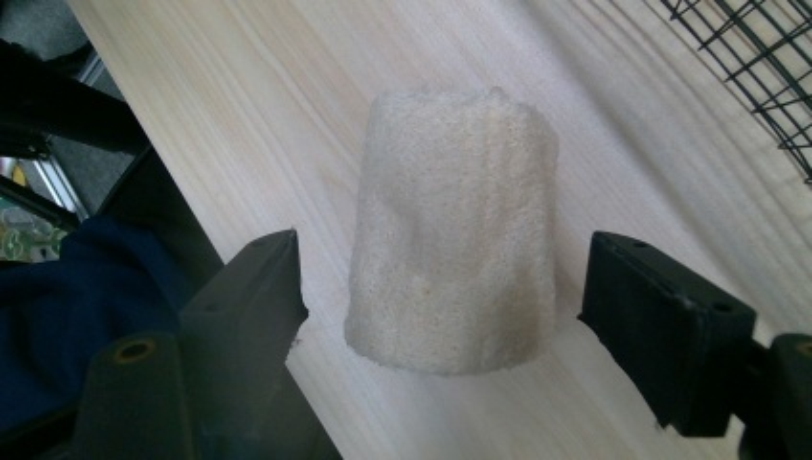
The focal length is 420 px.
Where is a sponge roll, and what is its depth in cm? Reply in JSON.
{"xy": [456, 230], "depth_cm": 11.0}
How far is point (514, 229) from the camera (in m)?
0.113
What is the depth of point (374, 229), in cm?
12.2
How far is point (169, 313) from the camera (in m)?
0.281
